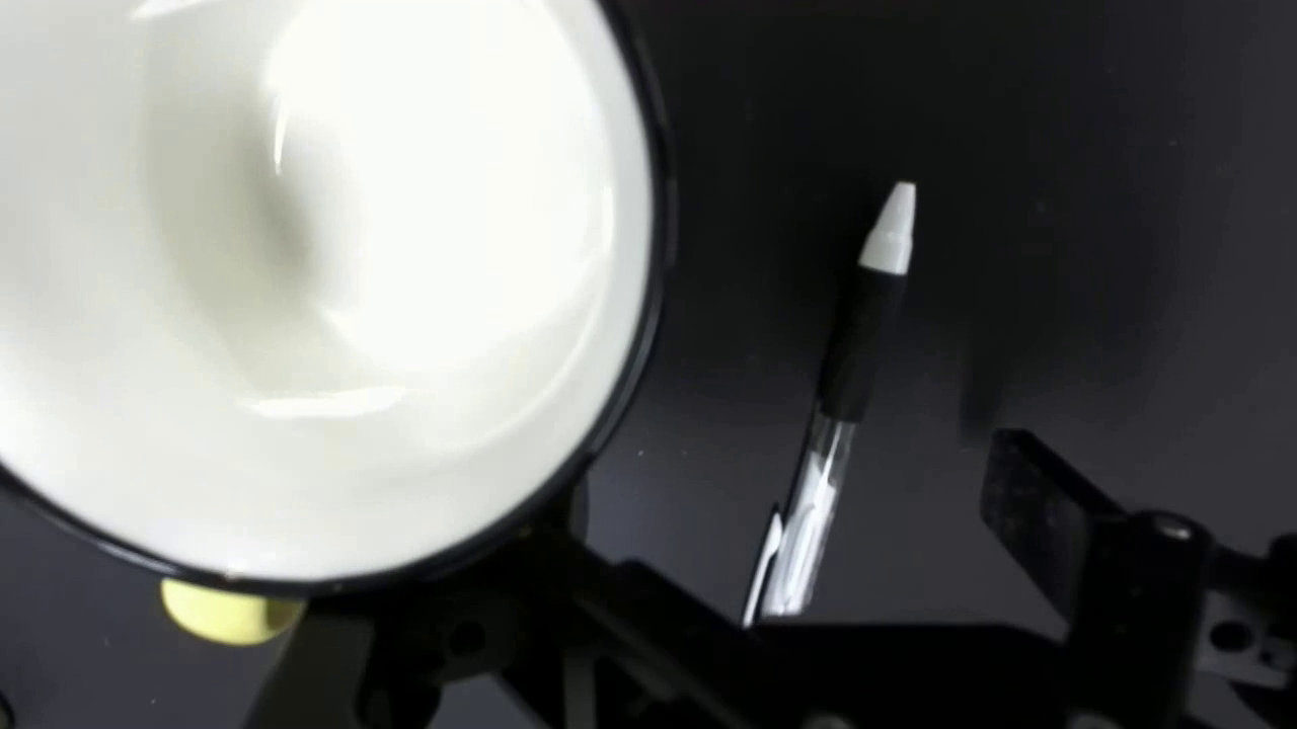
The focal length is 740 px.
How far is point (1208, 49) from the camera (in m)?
0.16
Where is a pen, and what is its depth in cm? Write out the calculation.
Location: (846, 375)
Edge pixels: (815, 400), (863, 414)
Size in pixels = √((863 - 815)² + (414 - 400)²) = 50 px
Physical size ≈ 1.2 cm
Depth = focal length × physical size / size in pixels = 740 × 1.2 / 50 = 17.8 cm
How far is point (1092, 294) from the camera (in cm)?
17.3
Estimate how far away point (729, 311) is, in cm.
17.5
